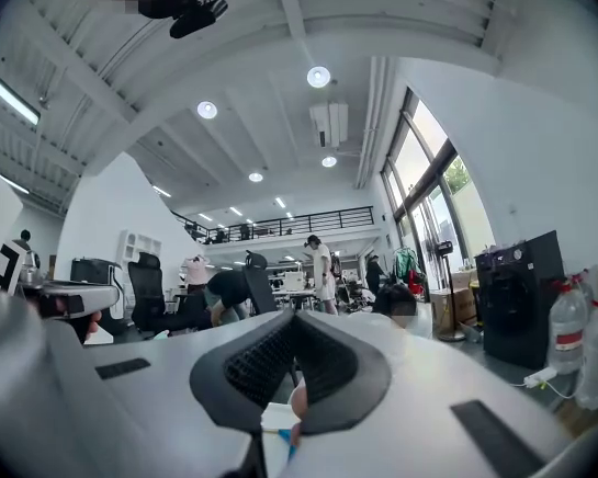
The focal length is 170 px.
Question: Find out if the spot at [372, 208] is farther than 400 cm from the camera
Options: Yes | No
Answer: Yes

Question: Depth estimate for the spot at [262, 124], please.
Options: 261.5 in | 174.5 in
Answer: 174.5 in

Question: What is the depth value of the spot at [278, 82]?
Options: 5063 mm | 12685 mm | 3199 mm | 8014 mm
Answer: 3199 mm

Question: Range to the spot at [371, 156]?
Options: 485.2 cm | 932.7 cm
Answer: 485.2 cm

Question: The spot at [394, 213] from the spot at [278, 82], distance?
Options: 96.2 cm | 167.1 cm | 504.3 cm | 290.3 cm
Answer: 504.3 cm

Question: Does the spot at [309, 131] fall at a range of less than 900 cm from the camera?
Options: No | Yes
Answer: Yes

